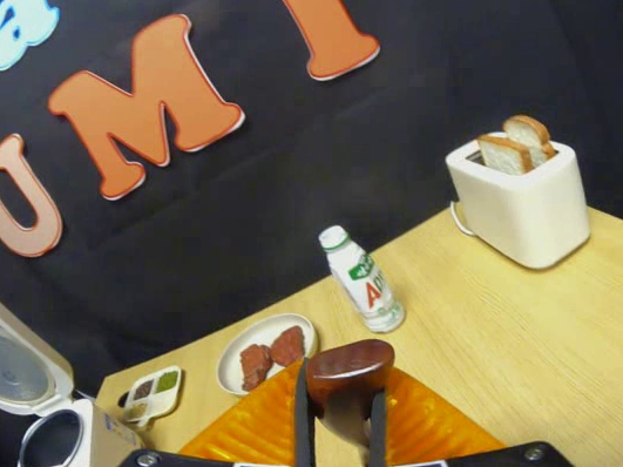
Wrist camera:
Q1. Guess how far the toaster @ (520, 208) is from the lens. Measure in cm. No need to be exact.
A1. ~41cm

Q2. If I'm looking through this camera, how far away is the plate @ (238, 349), in cm? No need to be exact.
A2. ~68cm

Q3. How far does the camera sit from pixel (529, 352), in cm? No need to be exact.
A3. ~36cm

Q4. How far off is the bottle @ (365, 282) from whoever took this picture, in cm? No need to be exact.
A4. ~50cm

Q5. Estimate depth: pixel (146, 364). Measure in cm. No need to be exact.
A5. ~84cm

